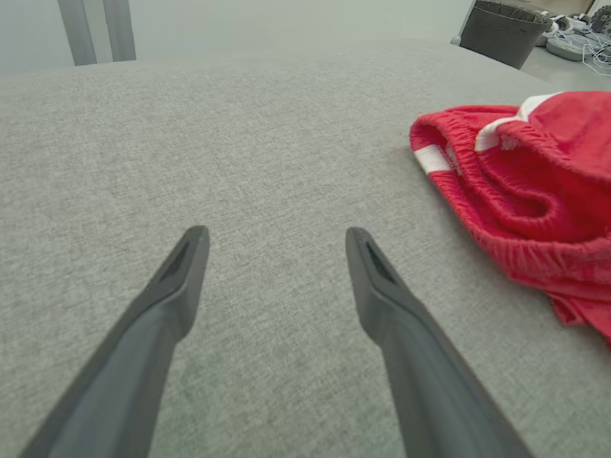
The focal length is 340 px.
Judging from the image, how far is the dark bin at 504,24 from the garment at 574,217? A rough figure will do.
About 123 cm.
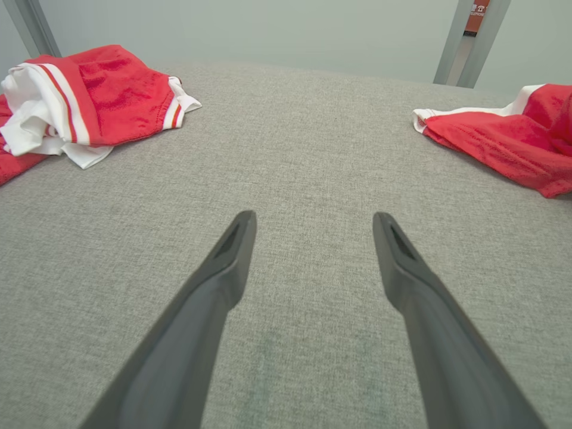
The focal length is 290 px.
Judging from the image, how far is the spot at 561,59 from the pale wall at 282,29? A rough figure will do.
About 61 cm.
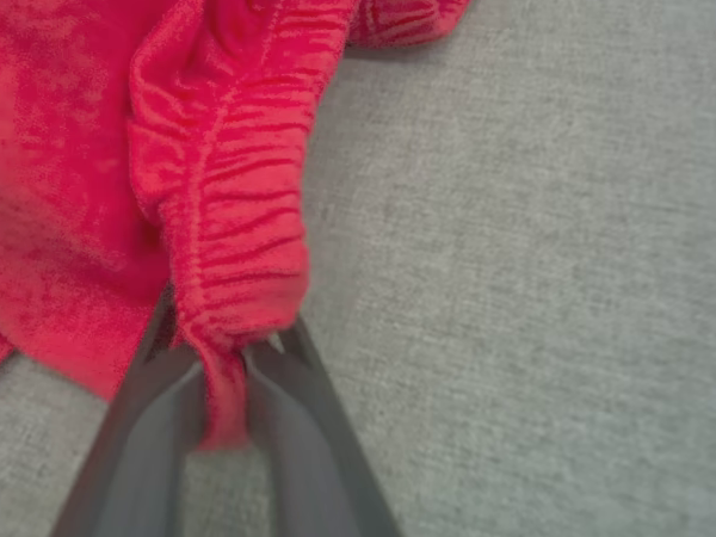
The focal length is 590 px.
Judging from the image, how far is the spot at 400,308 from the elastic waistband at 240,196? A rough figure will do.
About 4 cm.
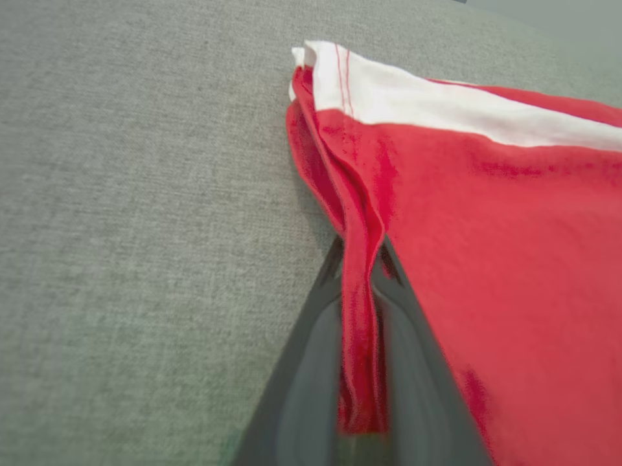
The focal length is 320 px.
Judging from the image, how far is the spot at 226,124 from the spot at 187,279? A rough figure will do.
About 6 cm.
